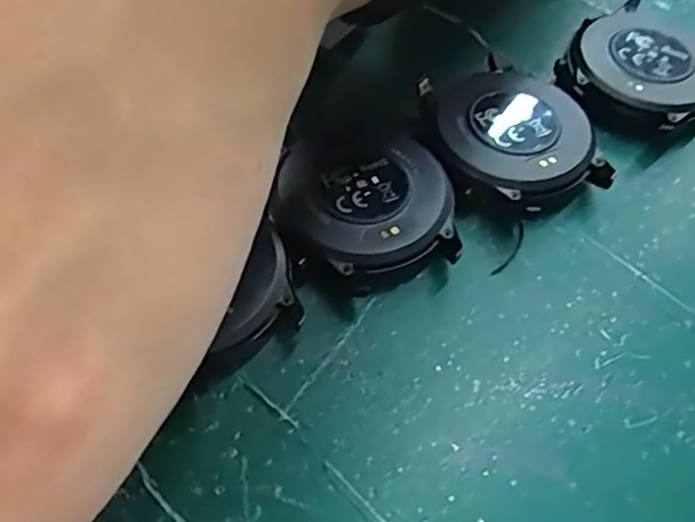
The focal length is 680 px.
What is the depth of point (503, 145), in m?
0.176
